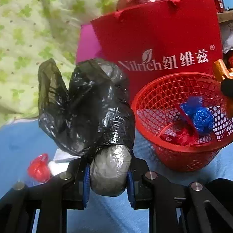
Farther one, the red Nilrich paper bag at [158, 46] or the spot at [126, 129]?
red Nilrich paper bag at [158, 46]
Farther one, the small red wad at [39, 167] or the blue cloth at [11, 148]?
blue cloth
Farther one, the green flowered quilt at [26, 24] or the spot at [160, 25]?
green flowered quilt at [26, 24]
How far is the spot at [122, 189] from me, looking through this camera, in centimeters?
8.9
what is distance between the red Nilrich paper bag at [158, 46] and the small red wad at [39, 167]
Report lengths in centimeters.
41.9
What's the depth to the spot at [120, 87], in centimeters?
12.4
